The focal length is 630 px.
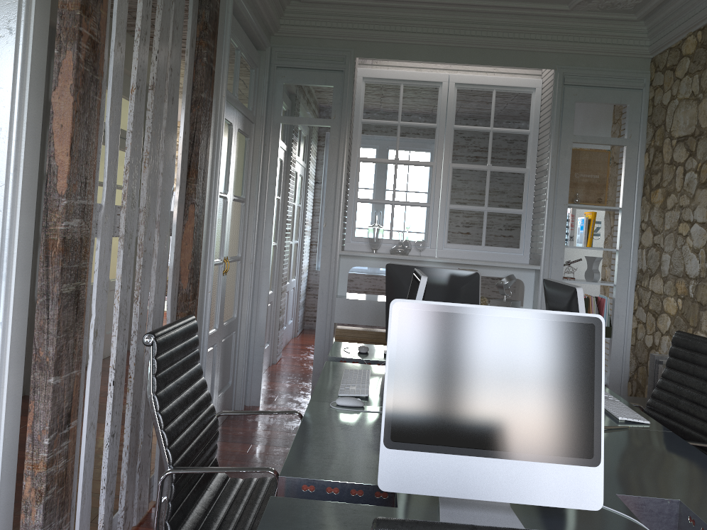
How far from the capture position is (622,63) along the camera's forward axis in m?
4.54

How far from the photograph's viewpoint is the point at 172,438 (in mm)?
1860

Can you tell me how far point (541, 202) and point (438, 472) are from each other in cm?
364

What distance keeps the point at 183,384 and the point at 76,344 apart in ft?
1.16

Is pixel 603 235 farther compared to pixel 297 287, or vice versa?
pixel 297 287

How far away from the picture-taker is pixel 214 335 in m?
3.90

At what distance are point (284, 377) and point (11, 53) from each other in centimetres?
407

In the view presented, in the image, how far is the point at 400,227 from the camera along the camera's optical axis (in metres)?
5.02

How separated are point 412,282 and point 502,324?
1275 millimetres

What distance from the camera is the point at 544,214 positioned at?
463cm

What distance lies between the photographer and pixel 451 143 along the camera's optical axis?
4964 mm

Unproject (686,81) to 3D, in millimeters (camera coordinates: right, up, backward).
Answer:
(2131, 1173, -3979)

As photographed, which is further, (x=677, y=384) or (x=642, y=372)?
(x=642, y=372)

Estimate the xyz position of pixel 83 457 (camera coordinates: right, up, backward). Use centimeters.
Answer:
(-94, -67, -221)

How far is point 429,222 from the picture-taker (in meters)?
4.99

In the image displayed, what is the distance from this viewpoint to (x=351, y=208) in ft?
16.4

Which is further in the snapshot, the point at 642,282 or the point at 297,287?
the point at 297,287

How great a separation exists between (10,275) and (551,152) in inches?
145

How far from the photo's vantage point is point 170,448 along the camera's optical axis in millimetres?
1838

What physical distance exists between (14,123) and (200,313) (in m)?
1.51

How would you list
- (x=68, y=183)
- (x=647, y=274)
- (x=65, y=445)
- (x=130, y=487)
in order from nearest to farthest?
(x=68, y=183)
(x=65, y=445)
(x=130, y=487)
(x=647, y=274)

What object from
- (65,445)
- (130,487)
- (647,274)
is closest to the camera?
(65,445)

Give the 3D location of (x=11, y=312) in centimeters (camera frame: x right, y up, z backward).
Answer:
(-117, -16, -215)
